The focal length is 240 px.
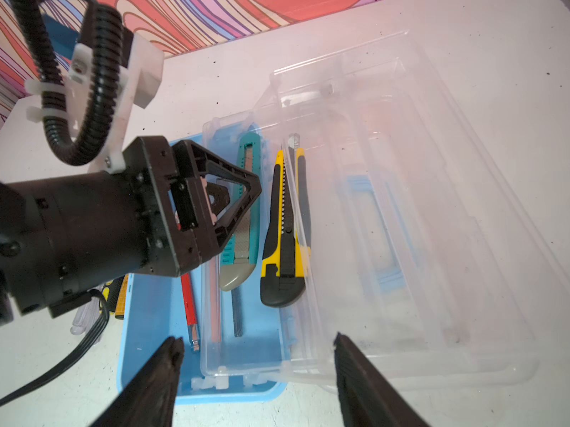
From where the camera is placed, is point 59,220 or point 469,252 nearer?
point 59,220

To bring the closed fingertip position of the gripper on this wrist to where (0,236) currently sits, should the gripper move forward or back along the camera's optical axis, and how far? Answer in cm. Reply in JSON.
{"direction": "back", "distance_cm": 2.1}

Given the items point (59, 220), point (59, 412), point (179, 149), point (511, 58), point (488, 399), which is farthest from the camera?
point (511, 58)

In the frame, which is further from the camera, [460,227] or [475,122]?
[475,122]

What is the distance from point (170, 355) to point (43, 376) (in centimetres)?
36.7

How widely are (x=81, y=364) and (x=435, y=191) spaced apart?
0.47m

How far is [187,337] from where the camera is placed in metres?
0.27

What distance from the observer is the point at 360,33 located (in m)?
0.43

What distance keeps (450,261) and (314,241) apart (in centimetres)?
13.5

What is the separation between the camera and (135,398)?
0.06m

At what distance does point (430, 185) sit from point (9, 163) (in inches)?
31.71

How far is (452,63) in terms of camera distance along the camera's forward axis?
373mm

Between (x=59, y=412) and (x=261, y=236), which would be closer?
(x=261, y=236)

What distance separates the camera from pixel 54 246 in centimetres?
8.8

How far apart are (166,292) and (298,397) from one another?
0.18 m

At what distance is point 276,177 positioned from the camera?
9.21 inches

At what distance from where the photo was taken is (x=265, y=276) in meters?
0.19

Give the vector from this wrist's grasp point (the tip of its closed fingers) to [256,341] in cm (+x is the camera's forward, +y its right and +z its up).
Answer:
(16.4, -1.8, -8.0)

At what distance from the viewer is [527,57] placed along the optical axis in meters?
0.36

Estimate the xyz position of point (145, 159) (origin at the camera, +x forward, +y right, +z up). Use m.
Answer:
(0.104, -0.066, 0.024)

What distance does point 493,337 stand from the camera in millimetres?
240

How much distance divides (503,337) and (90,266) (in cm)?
32.2

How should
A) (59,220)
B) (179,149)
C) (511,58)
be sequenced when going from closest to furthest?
(59,220) < (179,149) < (511,58)

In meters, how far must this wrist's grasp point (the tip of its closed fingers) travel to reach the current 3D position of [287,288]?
0.09

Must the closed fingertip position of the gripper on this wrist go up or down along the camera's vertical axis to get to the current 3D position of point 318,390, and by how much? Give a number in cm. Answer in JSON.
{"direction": "down", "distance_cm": 10.8}

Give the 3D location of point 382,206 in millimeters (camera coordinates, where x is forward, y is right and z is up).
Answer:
(301, 112, 7)

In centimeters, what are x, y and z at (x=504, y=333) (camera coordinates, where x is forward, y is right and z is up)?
(24.0, 19.0, -9.9)
